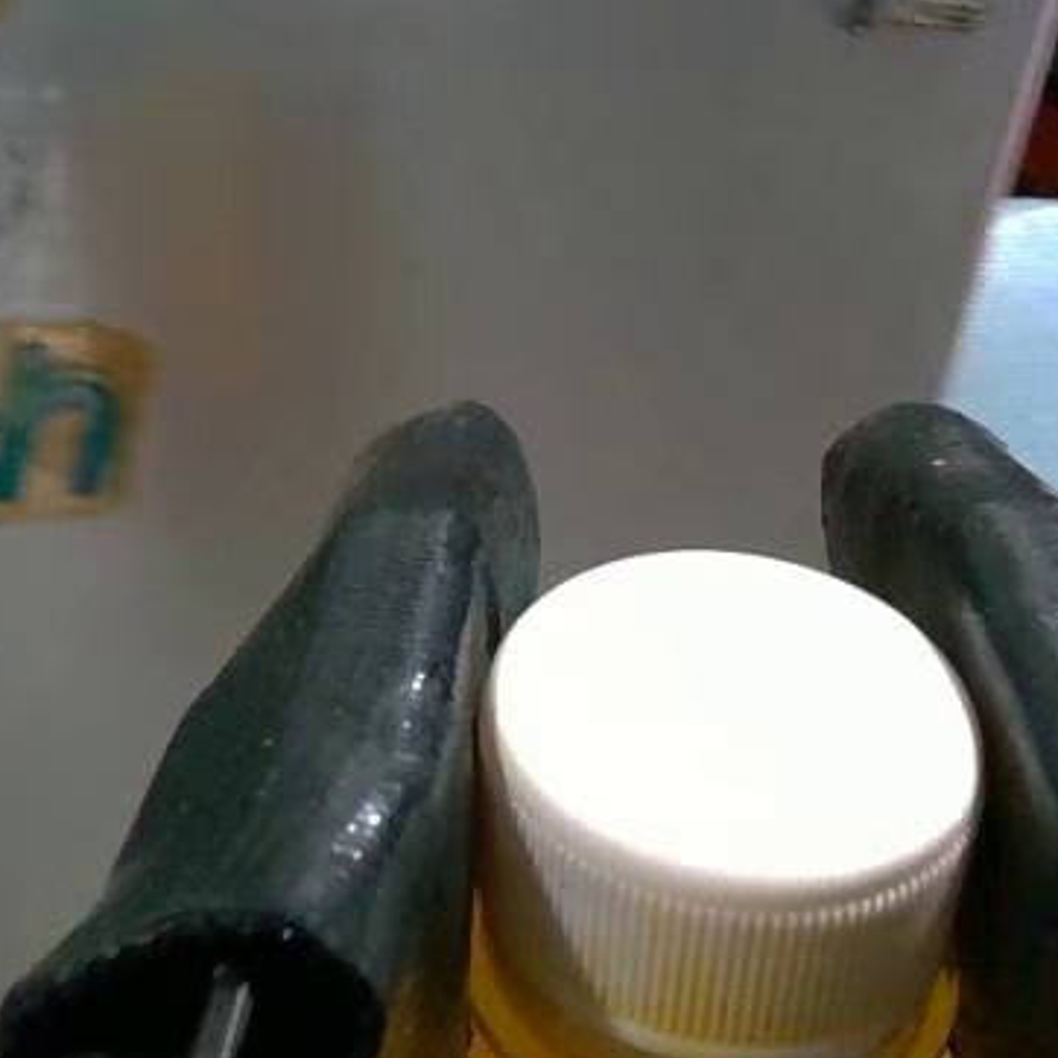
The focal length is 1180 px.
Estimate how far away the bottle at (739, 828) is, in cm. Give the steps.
Physical size ≈ 2.6 cm
Endpoints: (480, 820), (971, 836)
Size in pixels = sqrt((971 - 480)^2 + (836 - 820)^2) = 491 px
Distance = focal length * physical size / size in pixels = 1180 * 2.6 / 491 = 6.2 cm
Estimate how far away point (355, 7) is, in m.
0.237
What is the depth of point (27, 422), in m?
0.243
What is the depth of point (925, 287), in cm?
34.6
